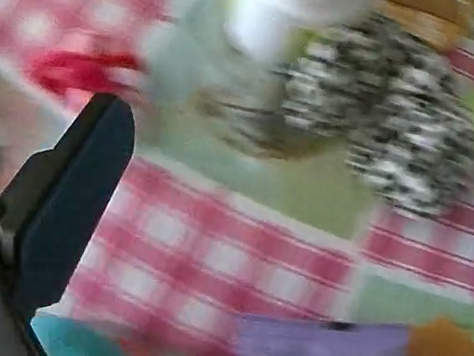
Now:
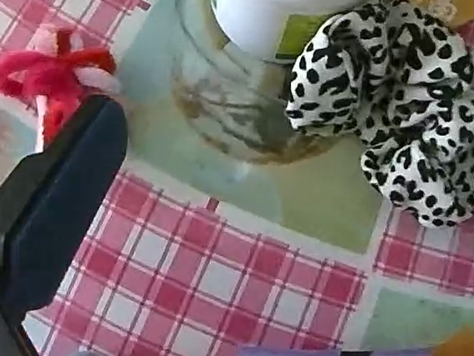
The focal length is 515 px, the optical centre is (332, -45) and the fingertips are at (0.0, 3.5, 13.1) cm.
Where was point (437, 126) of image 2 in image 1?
[424, 131]
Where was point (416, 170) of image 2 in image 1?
[404, 168]
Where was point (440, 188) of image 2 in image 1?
[426, 185]
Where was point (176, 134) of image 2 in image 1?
[192, 130]
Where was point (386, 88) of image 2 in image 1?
[380, 96]
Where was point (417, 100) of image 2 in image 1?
[406, 107]
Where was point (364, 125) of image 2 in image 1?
[359, 127]
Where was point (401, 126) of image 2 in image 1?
[392, 130]
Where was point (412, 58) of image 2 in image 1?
[402, 71]
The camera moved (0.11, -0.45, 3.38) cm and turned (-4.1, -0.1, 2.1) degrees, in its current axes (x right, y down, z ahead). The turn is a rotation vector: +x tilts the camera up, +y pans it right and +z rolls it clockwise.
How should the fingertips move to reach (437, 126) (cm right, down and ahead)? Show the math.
Same point in image 1: (424, 131)
Lens distortion: significant, but it mostly cancels in the depth
Without the rotation = (424, 131) rotated by (4.1, 0.1, -2.1) degrees = (429, 87)
Shift in y = 87 − 126 = -39 px
Pixels from centre = 87 − (-45) = 132 px
Depth = (focal length × move down − pixels from centre × move ahead) / shift = (515 × (-0.45) − 132 × 3.38) / (-39) = (-231.75 − 446.16) / (-39) = -677.91 / (-39) = 17.4 cm
Right of the camera ≈ 3.8 cm
Down from the camera ≈ 6.1 cm
From the fingertips = (right, down, depth) − fingertips = (3.8, 6.1, 17.4) − (0.0, 3.5, 13.1) = (3.8, 2.6, 4.3) cm
If I closed now, would that point be between the fingertips? no
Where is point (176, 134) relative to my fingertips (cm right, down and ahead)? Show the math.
Same point in image 1: (192, 130)
Lens distortion: significant, but it mostly cancels in the depth
Without the rotation = (192, 130) rotated by (4.1, 0.1, -2.1) degrees = (202, 95)
Shift in y = 95 − 134 = -39 px
Pixels from centre = 95 − (-45) = 140 px
Depth = (focal length × move down − pixels from centre × move ahead) / shift = (515 × (-0.45) − 140 × 3.38) / (-39) = (-231.75 − 473.2) / (-39) = -704.95 / (-39) = 18.1 cm
Right of the camera ≈ -5.9 cm
Down from the camera ≈ 6.8 cm
From the fingertips = (right, down, depth) − fingertips = (-5.9, 6.8, 18.1) − (0.0, 3.5, 13.1) = (-5.9, 3.3, 5.0) cm
If I closed now, would that point be between the fingertips? no
